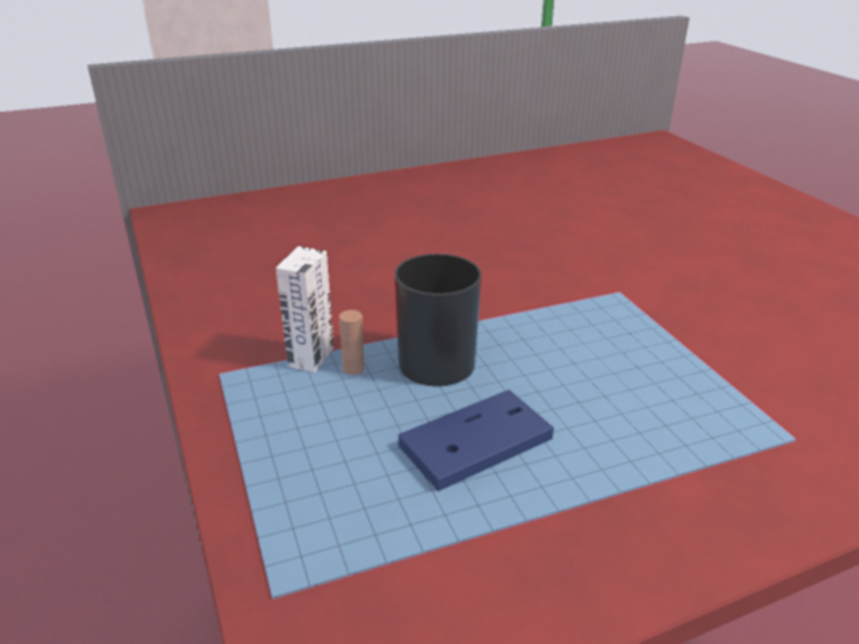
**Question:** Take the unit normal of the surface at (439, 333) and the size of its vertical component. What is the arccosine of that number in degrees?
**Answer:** 89

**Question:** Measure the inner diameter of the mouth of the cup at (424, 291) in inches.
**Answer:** 2.9

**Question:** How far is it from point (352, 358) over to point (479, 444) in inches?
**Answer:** 6.2

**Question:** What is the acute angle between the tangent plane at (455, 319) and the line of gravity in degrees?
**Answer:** 1

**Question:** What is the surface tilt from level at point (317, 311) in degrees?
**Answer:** 90

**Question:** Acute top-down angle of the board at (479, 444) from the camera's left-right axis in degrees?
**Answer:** 32

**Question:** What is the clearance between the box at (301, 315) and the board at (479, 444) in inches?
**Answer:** 5.1

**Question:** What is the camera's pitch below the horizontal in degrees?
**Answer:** 32

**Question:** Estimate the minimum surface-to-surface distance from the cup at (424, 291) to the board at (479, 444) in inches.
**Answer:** 1.7

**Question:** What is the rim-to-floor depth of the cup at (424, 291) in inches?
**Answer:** 3.8

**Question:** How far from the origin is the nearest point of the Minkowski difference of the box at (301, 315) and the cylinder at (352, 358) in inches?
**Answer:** 0.9

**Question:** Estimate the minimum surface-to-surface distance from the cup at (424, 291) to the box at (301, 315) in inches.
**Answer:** 2.6

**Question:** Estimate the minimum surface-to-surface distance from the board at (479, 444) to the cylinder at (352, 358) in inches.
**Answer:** 4.1

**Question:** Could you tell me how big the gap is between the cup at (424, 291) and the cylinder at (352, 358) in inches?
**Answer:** 1.2

